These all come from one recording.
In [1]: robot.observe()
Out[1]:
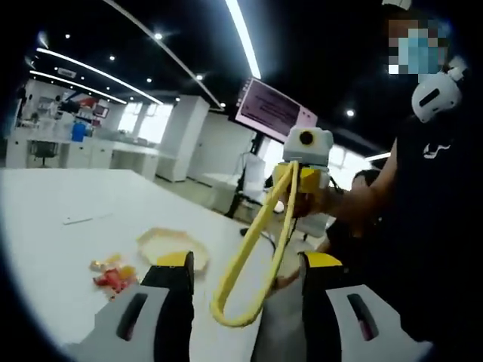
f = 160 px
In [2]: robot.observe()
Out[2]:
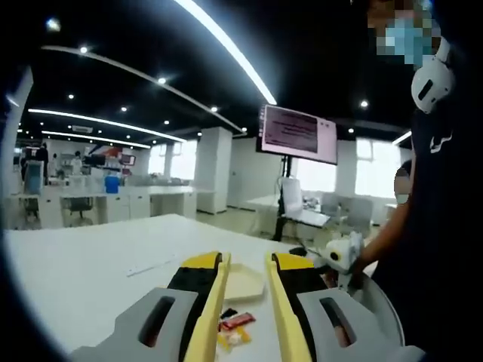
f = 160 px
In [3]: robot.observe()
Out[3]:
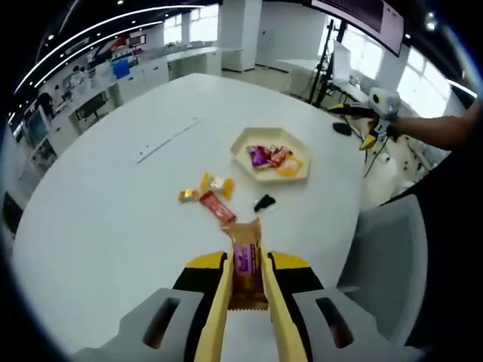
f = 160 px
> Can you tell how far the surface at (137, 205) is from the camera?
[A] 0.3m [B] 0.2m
A
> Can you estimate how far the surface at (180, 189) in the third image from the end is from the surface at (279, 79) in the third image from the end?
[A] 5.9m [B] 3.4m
B
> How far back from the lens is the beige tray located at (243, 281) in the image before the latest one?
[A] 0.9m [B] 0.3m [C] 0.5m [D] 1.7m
C
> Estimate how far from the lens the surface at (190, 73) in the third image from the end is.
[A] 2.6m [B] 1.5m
A
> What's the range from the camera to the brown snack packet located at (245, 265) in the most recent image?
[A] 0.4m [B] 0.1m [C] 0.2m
B
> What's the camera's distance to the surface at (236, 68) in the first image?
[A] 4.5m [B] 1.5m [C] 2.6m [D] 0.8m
C
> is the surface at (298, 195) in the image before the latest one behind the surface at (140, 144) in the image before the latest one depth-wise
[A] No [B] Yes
A
